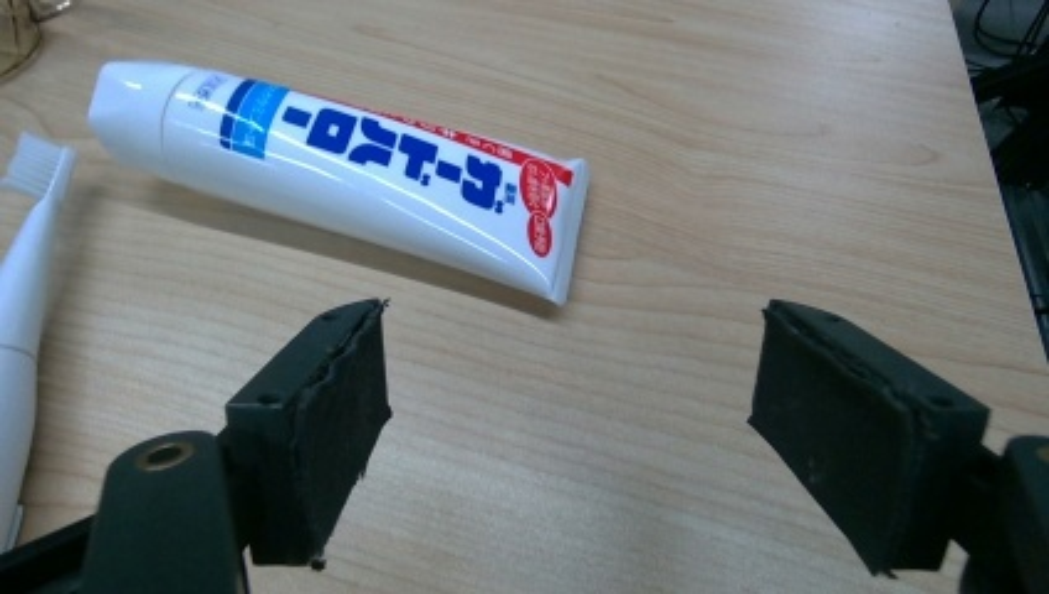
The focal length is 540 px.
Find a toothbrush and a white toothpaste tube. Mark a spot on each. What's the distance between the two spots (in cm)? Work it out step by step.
Toothbrush: at (40, 164), depth: about 17.1 cm
White toothpaste tube: at (453, 196), depth: about 16.3 cm
Difference across the image: about 13.4 cm
Depth difference = 17.1 - 16.3 = 0.8 cm
Distance = sqrt(difference across the image^2 + depth difference^2) = sqrt(13.4^2 + 0.8^2) = 13.4 cm
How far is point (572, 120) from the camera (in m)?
0.219
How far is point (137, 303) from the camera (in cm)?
16.5
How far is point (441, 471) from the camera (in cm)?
14.0
